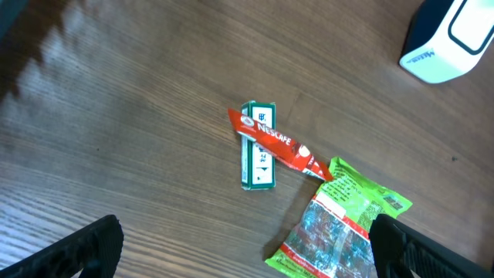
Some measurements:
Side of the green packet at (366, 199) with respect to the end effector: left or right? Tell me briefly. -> Confirmed: right.
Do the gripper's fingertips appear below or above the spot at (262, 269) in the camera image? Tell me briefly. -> In the camera image, the gripper's fingertips are above the spot at (262, 269).
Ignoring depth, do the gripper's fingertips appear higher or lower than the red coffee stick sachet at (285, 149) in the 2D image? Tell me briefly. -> The gripper's fingertips are lower in the 2D image.
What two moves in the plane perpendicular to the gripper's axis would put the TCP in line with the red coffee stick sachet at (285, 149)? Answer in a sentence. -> The gripper should go 4.3 cm right and 6.2 cm down.
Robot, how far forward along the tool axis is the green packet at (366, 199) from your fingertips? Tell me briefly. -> 18.4 cm more.
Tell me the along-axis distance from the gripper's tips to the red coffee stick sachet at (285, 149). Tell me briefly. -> About 17.8 cm along the axis.
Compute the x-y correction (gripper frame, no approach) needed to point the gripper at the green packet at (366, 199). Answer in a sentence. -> The in-plane displacement from the gripper axis to the green packet at (366, 199) amounts to 15.3 cm right and 13.8 cm down.
